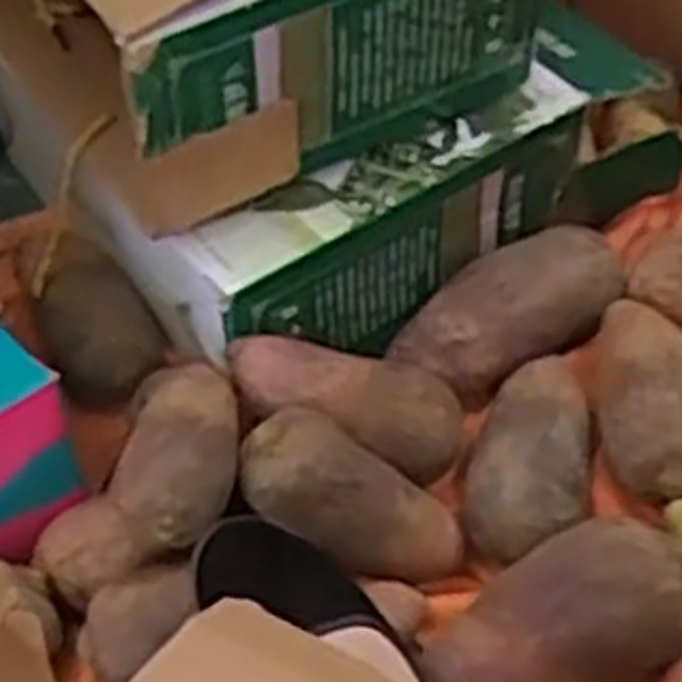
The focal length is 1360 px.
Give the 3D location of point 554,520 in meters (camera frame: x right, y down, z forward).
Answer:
(0.119, 0.100, 0.763)

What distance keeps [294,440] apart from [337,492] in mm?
37

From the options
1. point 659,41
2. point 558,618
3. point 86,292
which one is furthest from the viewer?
point 659,41

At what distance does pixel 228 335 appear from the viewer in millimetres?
786

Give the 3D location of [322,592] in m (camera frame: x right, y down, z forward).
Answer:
(-0.009, 0.126, 0.676)

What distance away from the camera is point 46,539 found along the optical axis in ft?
2.48

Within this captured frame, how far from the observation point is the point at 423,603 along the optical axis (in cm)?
75.5

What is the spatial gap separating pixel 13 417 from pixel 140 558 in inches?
4.28

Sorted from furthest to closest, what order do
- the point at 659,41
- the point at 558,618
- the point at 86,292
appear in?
the point at 659,41
the point at 86,292
the point at 558,618

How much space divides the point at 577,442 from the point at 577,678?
0.512 feet

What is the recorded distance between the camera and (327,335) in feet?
2.77

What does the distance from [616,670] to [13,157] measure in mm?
601

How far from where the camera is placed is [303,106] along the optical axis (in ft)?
2.48

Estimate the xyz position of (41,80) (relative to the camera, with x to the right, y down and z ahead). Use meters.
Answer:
(-0.206, -0.179, 0.942)

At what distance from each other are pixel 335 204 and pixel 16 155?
334 mm

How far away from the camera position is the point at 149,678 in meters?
0.34

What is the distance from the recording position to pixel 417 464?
80.2cm

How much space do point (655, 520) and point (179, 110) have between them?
0.36 metres

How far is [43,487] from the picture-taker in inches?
29.35

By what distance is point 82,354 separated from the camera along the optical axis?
2.796ft

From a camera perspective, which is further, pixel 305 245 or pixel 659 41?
pixel 659 41

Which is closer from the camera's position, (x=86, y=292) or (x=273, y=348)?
(x=273, y=348)
